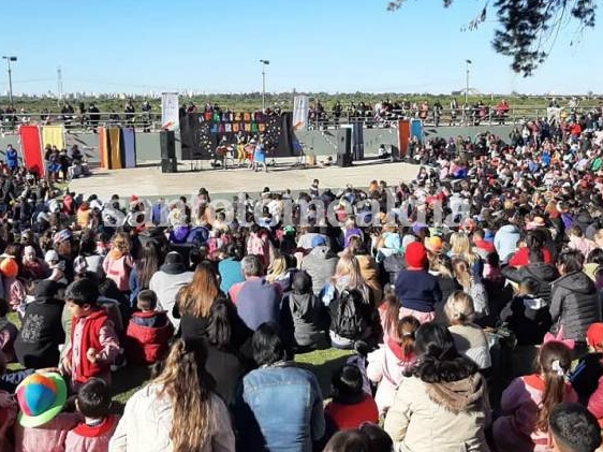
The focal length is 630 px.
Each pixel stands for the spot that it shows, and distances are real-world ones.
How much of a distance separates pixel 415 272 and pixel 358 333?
76 cm

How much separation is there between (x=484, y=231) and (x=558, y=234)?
4.88 feet

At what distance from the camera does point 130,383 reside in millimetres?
5633

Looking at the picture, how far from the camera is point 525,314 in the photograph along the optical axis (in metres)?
6.21

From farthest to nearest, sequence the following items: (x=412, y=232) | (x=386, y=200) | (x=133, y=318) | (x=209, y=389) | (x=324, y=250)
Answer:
(x=386, y=200) → (x=412, y=232) → (x=324, y=250) → (x=133, y=318) → (x=209, y=389)

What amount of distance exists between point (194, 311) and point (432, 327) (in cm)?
208

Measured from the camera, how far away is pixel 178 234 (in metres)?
9.90

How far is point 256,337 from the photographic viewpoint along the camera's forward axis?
388cm

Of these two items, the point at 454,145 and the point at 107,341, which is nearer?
the point at 107,341

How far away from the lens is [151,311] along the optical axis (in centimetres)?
560

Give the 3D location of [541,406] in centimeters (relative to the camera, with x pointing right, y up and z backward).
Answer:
(139, -105, -375)

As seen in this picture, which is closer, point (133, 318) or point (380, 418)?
point (380, 418)

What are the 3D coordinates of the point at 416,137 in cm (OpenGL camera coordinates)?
(541, 413, -2969)

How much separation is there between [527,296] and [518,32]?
516 centimetres

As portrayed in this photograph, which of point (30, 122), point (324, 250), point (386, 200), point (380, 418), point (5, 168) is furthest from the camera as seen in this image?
point (30, 122)

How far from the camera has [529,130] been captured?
28117mm

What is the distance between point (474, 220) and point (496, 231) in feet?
3.24

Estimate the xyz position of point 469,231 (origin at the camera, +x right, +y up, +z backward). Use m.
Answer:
(2.45, -0.08, -9.29)

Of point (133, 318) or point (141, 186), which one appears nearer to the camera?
point (133, 318)

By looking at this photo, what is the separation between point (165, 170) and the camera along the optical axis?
80.5 feet

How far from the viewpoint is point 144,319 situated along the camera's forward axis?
221 inches

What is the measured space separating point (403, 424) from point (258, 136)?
78.8 ft

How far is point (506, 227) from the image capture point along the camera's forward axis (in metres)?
8.70
